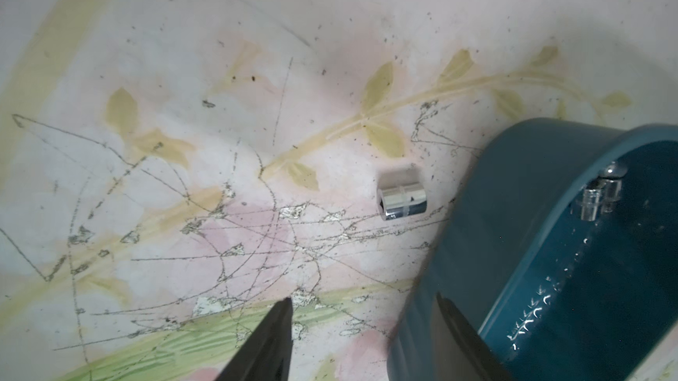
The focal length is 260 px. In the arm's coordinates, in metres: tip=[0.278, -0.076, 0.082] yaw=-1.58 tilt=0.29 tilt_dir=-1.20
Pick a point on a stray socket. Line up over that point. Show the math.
Stray socket: at (400, 199)
Spot straight below the gripper: (332, 215)
Gap right in the image ≈ 0.043 m
Gap up in the image ≈ 0.004 m
Image right, in the arm's axes = (cos(yaw), sin(yaw)) = (cos(-1.58), sin(-1.58)) = (-0.009, -1.000)
Image up, in the arm's axes = (-sin(yaw), cos(yaw)) = (1.000, -0.009)
Move = gap right × image right + gap up × image up = 0.043 × (-0.009, -1.000) + 0.004 × (1.000, -0.009) = (0.004, -0.043) m
New position = tip + move = (0.278, -0.076) + (0.004, -0.043) = (0.282, -0.119) m
Length of the move = √(0.004² + (-0.043)²) = 0.043 m
Lined up to begin with (within 0.02 m)? 0.043 ≥ 0.02, so no
